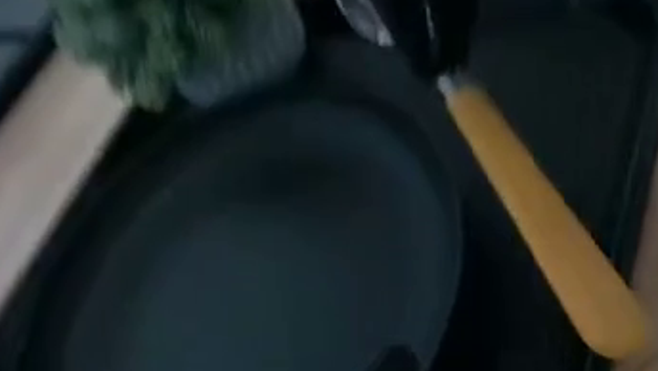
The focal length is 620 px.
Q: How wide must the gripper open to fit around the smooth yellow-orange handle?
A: 1.6 centimetres wide.
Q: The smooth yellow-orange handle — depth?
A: The depth is 17.7 centimetres.
